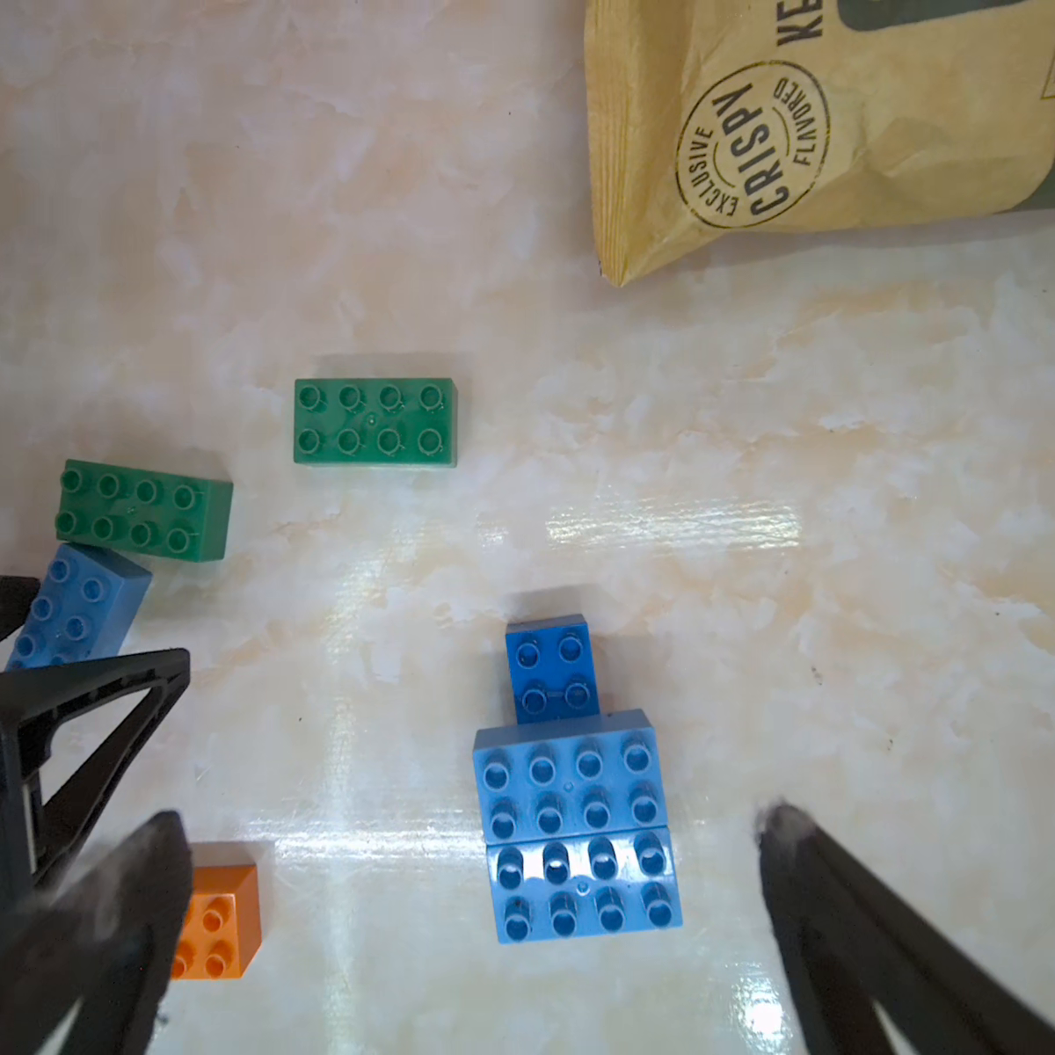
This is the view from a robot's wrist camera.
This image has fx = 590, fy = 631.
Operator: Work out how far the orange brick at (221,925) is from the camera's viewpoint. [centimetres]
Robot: 23.1 centimetres
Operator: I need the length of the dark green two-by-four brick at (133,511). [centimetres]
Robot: 6.7 centimetres
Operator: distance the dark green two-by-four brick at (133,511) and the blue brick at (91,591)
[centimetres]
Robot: 3.3 centimetres
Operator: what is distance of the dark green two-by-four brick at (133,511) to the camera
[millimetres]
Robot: 240 millimetres
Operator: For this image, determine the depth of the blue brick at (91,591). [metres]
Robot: 0.230 metres
